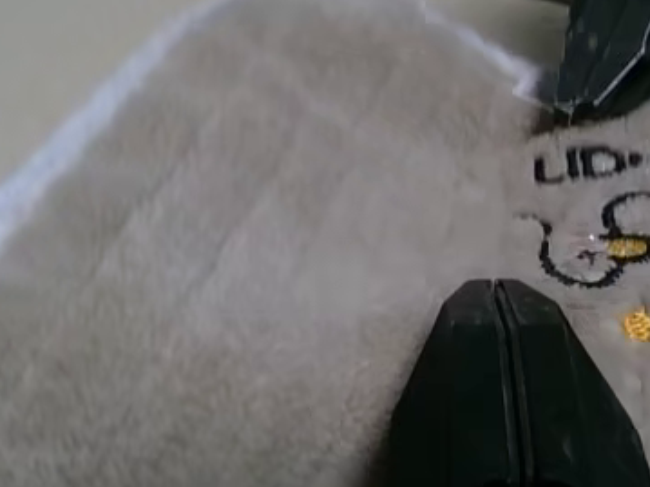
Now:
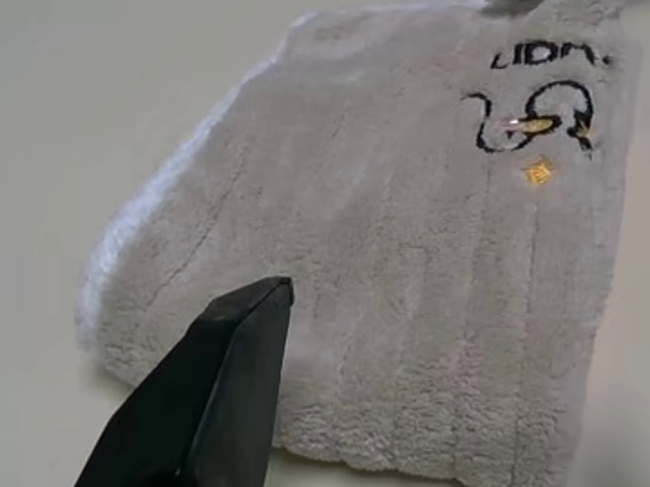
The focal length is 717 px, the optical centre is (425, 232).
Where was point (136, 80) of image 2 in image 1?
[4, 99]
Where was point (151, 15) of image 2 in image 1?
[36, 11]
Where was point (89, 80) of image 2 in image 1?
out of view
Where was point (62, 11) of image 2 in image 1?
out of view
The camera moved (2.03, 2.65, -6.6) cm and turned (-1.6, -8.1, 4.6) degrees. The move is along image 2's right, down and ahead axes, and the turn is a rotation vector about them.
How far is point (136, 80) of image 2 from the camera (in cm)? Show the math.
In image 1: (4, 99)
Lens distortion: small
Without the rotation = (4, 99) rotated by (1.6, 8.1, -4.6) degrees = (120, 116)
Disparity in y = 116 - 80 = 36 px
Pixels from centre = 116 - 232 = -116 px
Depth = (focal length * move down - pixels from centre * move ahead) / disparity = (717 * 2.65 - (-116) * (-6.6)) / 36 = (1900.05 - 765.6) / 36 = 1134.45 / 36 = 31.5 cm
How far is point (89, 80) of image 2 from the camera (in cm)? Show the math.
In image 1: out of view, so can't triangulate
Depth by eye ~ 31.6 cm
